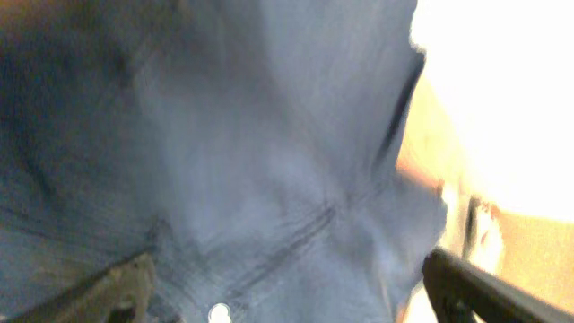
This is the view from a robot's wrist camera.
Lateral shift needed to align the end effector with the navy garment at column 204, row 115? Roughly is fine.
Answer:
Around 6 centimeters to the left.
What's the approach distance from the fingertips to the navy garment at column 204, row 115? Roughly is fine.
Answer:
It's 14 centimeters.
